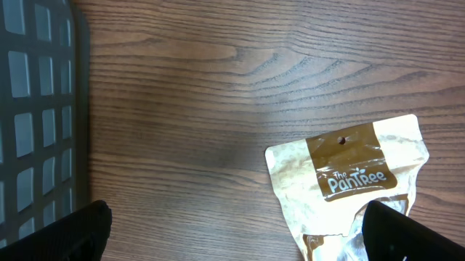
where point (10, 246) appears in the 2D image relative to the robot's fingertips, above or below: below
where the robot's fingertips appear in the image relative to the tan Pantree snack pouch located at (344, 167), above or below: below
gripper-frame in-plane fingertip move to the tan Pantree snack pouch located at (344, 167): 0.118 m to the right, 0.073 m down
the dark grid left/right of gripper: left
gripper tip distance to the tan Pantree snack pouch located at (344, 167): 0.195 m
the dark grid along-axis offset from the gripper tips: 0.076 m
